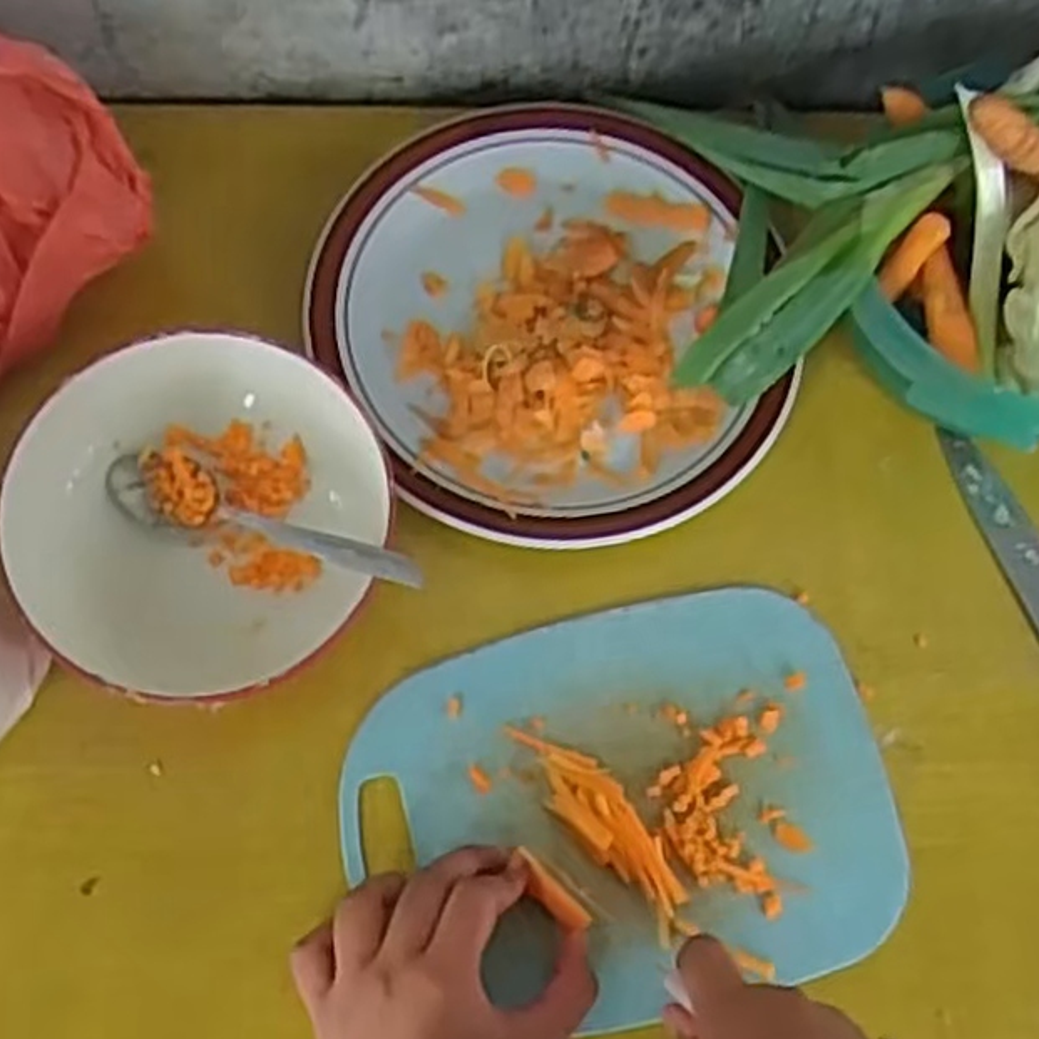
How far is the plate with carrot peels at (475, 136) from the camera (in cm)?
60.6
